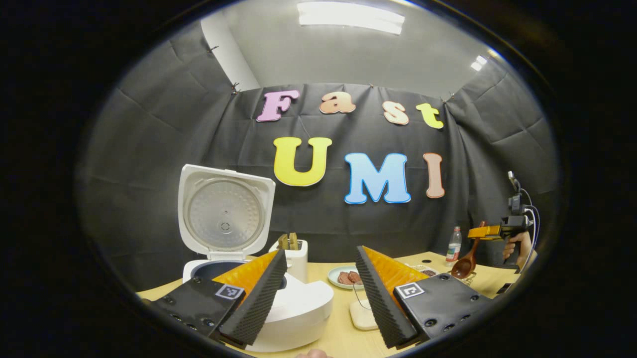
what is distance of the spot at pixel (187, 154) to the camera
Answer:
about 27.4 in
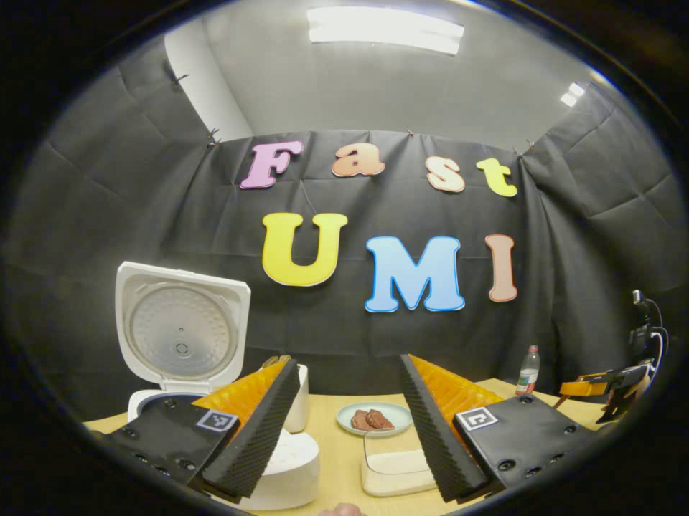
what is distance of the white rice cooker at (180, 344) to the camera
Answer:
about 11.9 in
